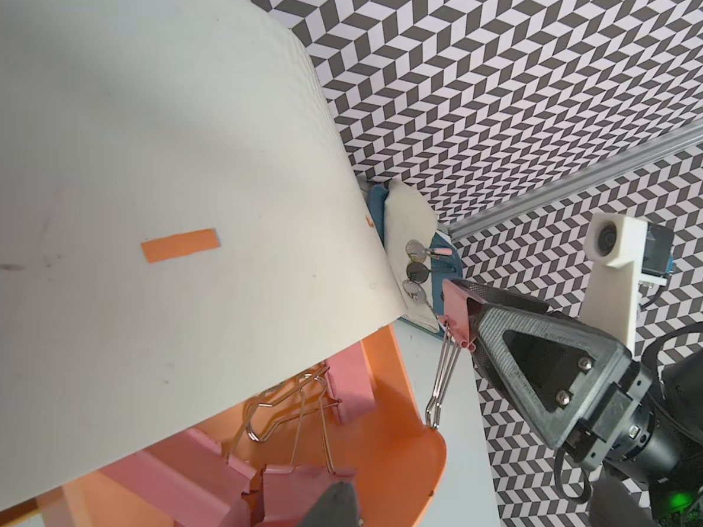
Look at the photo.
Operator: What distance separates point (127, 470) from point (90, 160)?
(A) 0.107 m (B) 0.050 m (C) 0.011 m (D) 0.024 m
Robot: (A)
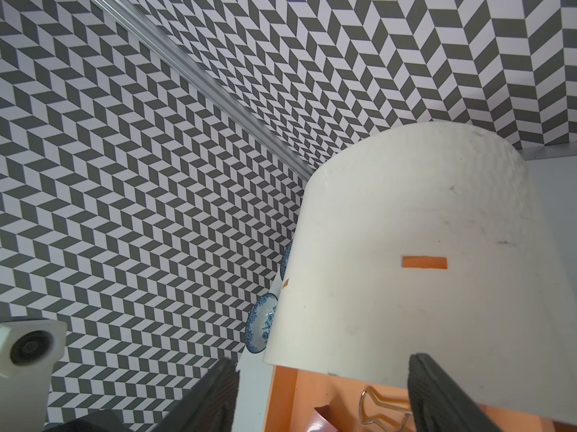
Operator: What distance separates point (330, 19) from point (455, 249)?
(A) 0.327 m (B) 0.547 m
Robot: (A)
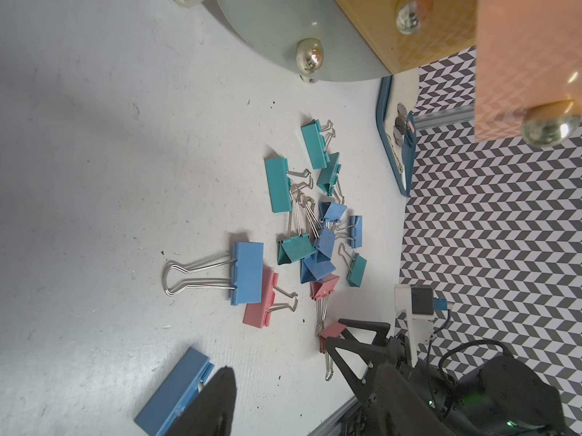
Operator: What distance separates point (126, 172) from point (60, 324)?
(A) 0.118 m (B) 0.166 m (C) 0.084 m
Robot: (C)
